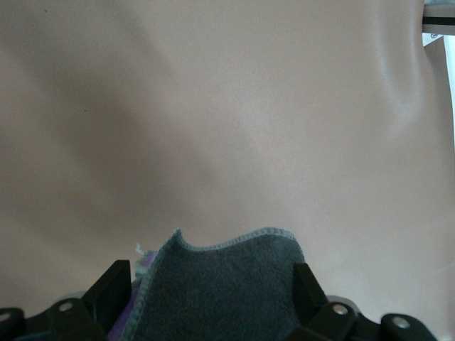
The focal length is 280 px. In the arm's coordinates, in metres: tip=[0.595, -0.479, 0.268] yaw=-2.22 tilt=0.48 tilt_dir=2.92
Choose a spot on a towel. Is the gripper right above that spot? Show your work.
Towel: pixel (221, 285)
Spot straight below the gripper: (212, 277)
Error right in the picture ≈ 0.004 m
Error up in the picture ≈ -0.001 m
Picture right, in the arm's axes = (cos(yaw), sin(yaw)) = (cos(-2.22), sin(-2.22)) = (-0.605, -0.797)
Picture up, in the arm's axes = (-sin(yaw), cos(yaw)) = (0.797, -0.605)
Move = error right * picture right + error up * picture up = 0.004 * (-0.605, -0.797) + (-0.001) * (0.797, -0.605) = (-0.003, -0.003) m
Target = tip + move = (0.595, -0.479) + (-0.003, -0.003) = (0.592, -0.482) m
Distance to move = sqrt((-0.003)^2 + (-0.003)^2) = 0.004 m
Lined up (within 0.02 m)? 0.004 < 0.02, so yes
